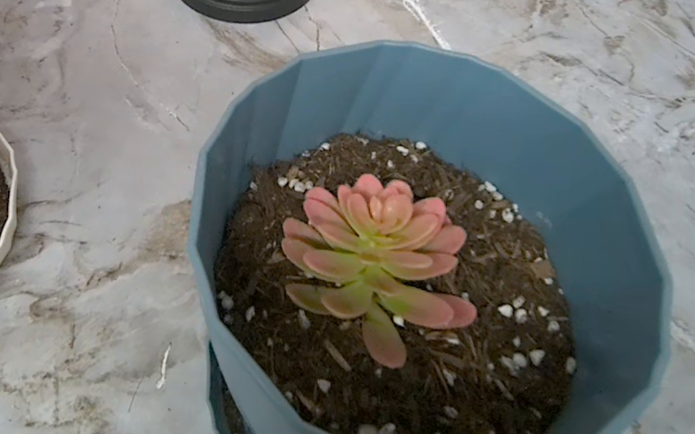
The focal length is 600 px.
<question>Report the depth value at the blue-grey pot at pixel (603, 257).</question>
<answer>21.4 cm.</answer>
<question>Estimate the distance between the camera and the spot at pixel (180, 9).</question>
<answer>38.6 cm.</answer>
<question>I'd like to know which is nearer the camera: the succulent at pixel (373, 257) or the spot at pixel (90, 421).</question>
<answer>The succulent at pixel (373, 257).</answer>
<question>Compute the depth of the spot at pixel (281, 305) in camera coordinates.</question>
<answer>20.6 cm.</answer>
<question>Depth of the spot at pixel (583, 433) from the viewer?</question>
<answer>17.2 cm.</answer>
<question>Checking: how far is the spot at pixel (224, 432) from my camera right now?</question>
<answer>26.0 cm.</answer>
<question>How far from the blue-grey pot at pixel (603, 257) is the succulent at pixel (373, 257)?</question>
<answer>7.3 cm.</answer>
